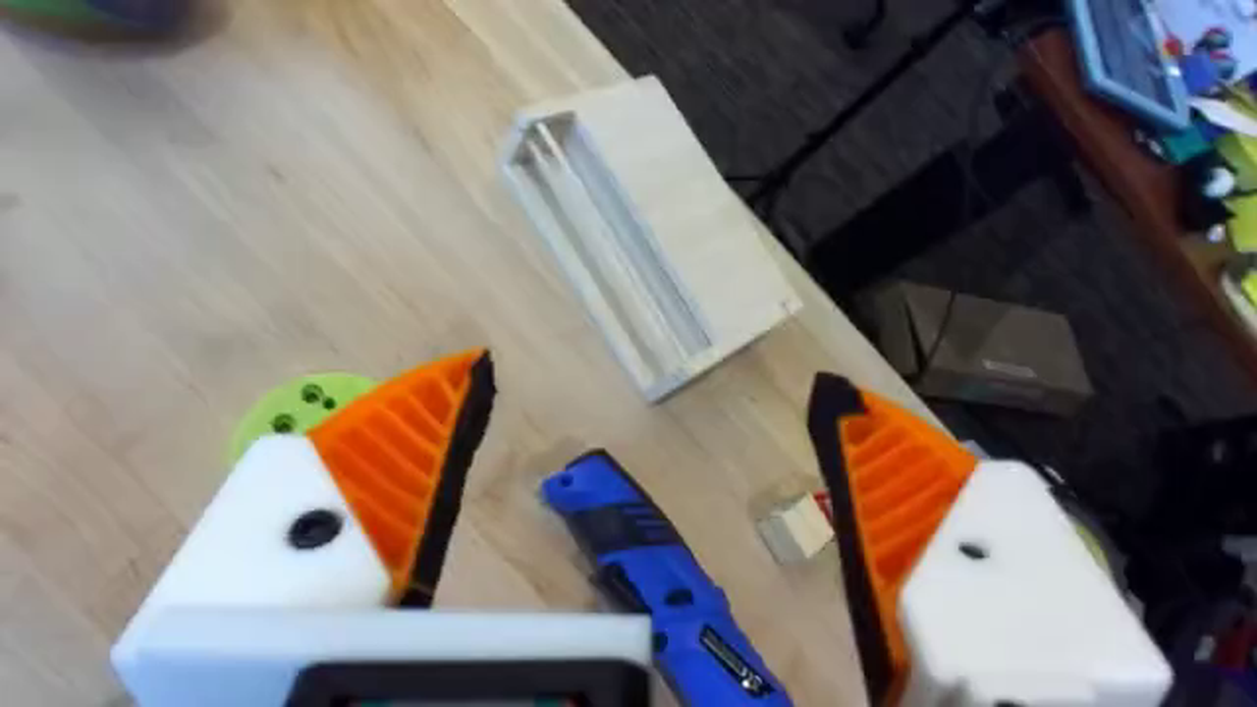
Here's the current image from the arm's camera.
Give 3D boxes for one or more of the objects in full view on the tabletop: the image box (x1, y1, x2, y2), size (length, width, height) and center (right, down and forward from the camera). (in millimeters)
1. small wooden block: [756, 495, 835, 564]; [33, 28, 32]; [100, 109, 445] mm
2. small wooden block: [501, 77, 801, 403]; [185, 110, 53]; [13, -76, 462] mm

